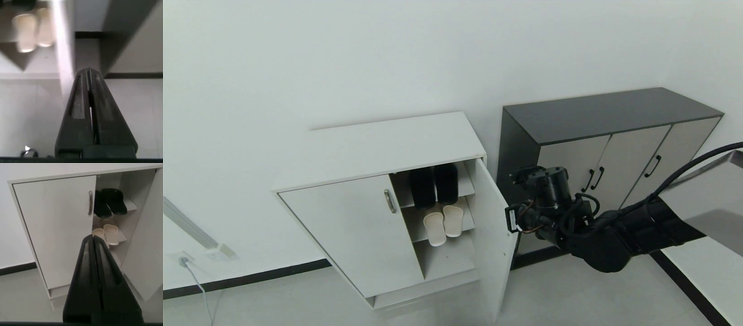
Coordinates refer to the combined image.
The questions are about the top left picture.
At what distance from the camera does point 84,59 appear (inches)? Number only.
41.8

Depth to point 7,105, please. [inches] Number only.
36.4

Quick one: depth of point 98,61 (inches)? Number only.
41.7

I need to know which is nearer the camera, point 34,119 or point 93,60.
point 34,119

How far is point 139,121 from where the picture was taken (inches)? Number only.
36.8

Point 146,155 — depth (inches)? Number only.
35.7

